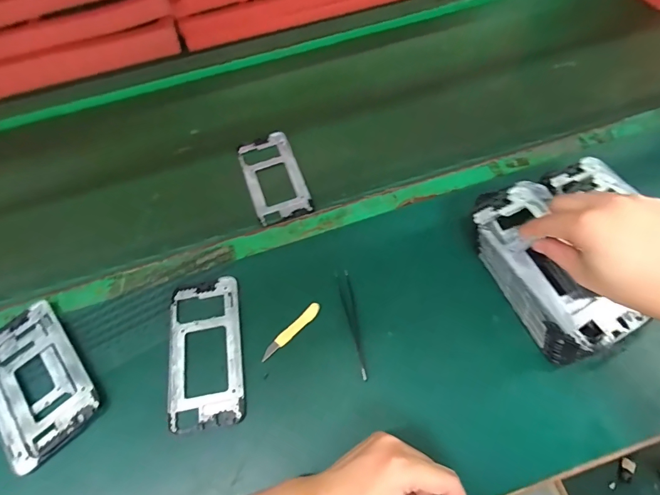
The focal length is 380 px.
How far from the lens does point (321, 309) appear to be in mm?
415

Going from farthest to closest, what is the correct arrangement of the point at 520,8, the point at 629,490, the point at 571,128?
the point at 520,8, the point at 571,128, the point at 629,490

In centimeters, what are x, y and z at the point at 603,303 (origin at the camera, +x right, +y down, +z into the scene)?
(23.7, 4.9, 32.6)

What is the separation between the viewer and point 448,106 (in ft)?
1.974

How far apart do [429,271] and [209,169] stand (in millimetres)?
346

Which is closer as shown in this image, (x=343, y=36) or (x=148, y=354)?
(x=148, y=354)

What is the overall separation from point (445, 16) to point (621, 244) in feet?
2.030

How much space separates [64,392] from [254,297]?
0.703 ft

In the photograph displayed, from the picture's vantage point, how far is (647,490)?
0.433m

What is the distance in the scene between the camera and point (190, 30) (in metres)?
0.645

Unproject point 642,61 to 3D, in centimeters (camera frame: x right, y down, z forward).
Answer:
(48.5, -28.9, 58.4)

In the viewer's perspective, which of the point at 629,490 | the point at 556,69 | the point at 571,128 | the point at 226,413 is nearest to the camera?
the point at 226,413

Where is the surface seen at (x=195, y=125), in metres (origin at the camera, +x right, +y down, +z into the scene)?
(-0.213, -0.193, 0.595)

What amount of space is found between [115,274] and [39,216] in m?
0.166

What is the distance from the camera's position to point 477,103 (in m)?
0.599

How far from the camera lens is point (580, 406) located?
1.162ft

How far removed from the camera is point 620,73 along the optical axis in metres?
0.581

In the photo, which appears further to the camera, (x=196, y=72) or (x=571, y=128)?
(x=196, y=72)

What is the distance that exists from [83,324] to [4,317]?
0.314 ft

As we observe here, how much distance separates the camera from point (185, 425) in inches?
14.48

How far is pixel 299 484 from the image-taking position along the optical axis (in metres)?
0.304

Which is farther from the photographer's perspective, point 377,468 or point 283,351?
point 283,351

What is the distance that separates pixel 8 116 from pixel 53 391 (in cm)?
49.0
